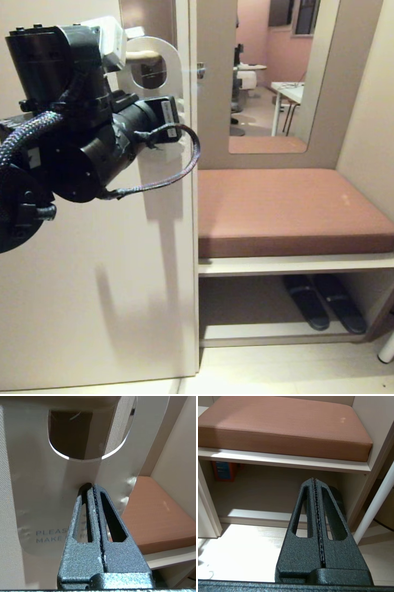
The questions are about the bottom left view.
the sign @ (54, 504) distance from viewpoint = 154 millimeters.
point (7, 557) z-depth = 218 millimeters.
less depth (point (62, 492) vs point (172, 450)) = Point (62, 492).
